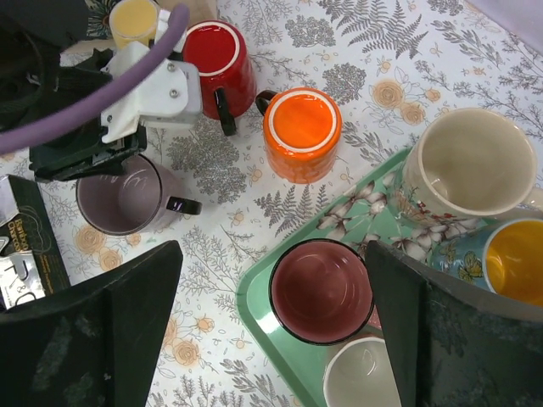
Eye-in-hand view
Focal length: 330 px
Please provide the x, y, z coordinates, in inches, of the yellow cup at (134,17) in a frame centered at the closed fingertips of the gripper and aligned with the camera (x right, y up, z backward). (-6.0, 8.9, -8.3)
